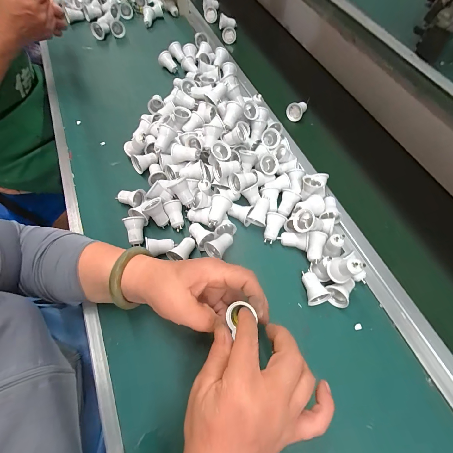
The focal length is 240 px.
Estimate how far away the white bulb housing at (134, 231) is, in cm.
37.3
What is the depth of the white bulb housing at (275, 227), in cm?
38.5
